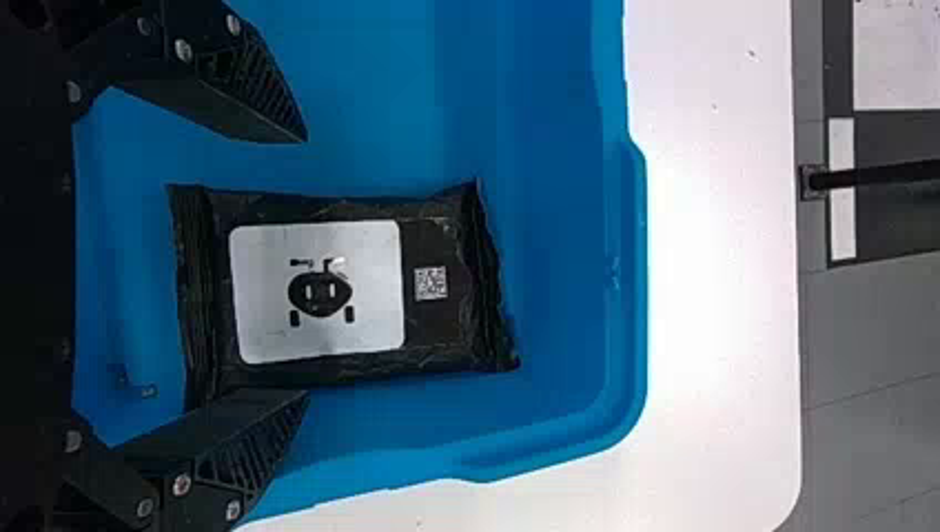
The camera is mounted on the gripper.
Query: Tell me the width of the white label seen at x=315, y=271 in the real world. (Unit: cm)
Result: 6.8 cm
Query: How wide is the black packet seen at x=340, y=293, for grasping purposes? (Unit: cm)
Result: 8.1 cm
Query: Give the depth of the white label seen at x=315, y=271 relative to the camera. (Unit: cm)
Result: 20.3 cm
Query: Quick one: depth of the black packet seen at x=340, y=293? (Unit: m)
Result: 0.207 m
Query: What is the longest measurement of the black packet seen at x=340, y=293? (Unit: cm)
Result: 13.9 cm
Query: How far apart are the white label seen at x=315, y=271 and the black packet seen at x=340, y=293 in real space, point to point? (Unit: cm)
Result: 1.4 cm
